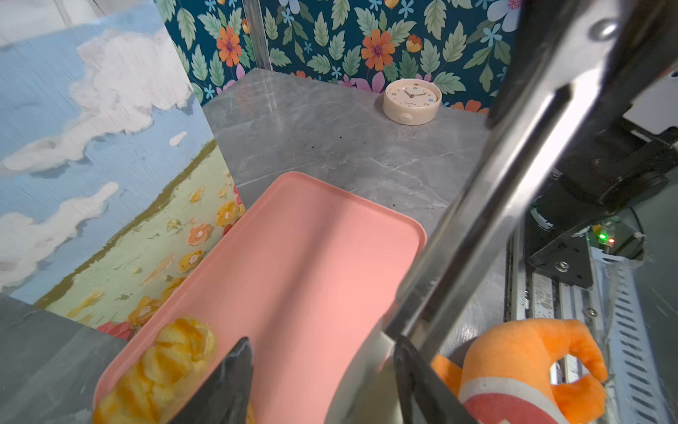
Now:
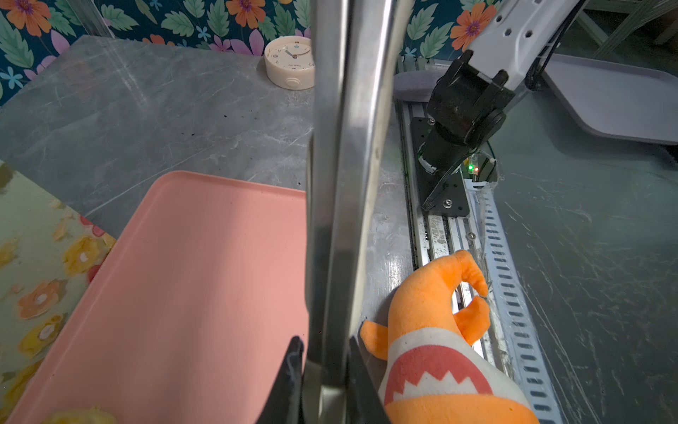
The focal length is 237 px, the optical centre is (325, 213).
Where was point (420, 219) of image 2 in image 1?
[521, 274]
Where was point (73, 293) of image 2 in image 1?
[213, 239]
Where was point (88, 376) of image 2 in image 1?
[206, 302]
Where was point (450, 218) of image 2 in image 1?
[563, 285]
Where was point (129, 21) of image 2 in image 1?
[285, 60]
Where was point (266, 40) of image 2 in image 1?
[387, 81]
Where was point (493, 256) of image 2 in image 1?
[621, 346]
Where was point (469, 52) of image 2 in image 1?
[627, 105]
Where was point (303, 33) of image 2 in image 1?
[423, 77]
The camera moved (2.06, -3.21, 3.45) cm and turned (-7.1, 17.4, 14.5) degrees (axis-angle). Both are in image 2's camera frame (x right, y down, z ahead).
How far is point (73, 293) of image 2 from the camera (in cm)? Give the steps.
Match in image 1: (213, 239)
Lens distortion: small
With the camera's turn undone = (213, 239) rotated by (7.1, -17.4, -14.5) degrees = (119, 255)
Shift in x = 119 - 73 = 46 px
Pixels from centre = 119 - 325 = -206 px
Depth = (focal length · move right - pixels from centre · move ahead) / shift = (237 · 2.06 - (-206) · 3.45) / 46 = (488.22 - (-710.7)) / 46 = 1198.92 / 46 = 26.1 cm
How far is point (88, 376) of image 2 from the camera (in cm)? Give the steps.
Match in image 1: (206, 302)
Lens distortion: small, but non-square pixels can throw off triangulation
Estimated depth ≈ 23.6 cm
